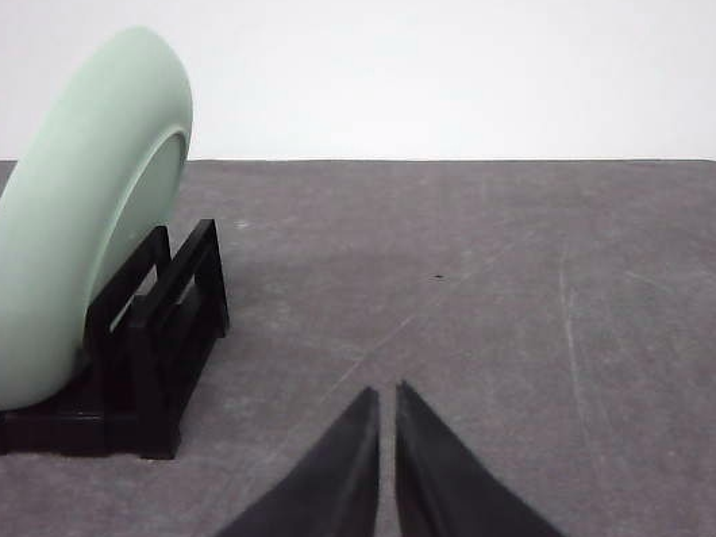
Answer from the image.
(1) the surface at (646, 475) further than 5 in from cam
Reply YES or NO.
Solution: YES.
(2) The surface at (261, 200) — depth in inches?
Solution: 23.8
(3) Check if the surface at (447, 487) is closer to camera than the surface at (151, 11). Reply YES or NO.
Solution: YES.
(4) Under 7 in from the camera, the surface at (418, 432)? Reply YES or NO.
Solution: YES.
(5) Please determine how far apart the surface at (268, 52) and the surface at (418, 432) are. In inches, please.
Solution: 25.3
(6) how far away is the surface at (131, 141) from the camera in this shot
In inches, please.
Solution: 10.0
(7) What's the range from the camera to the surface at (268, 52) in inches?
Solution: 26.6
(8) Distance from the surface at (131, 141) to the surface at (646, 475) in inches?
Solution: 10.9
